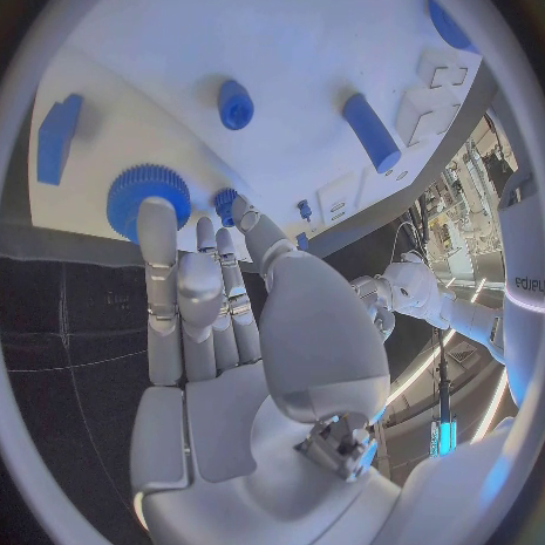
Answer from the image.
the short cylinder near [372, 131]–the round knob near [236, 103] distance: 0.07 m
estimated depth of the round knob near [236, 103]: 0.04 m
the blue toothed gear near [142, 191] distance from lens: 0.06 m
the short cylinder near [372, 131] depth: 0.06 m
